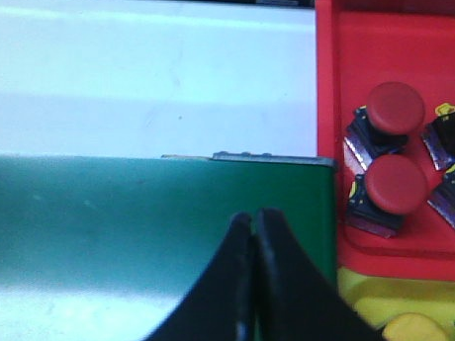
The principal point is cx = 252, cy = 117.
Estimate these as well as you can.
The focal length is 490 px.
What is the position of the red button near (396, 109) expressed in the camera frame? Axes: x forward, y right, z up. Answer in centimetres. (31.5, 9.2, 0.5)
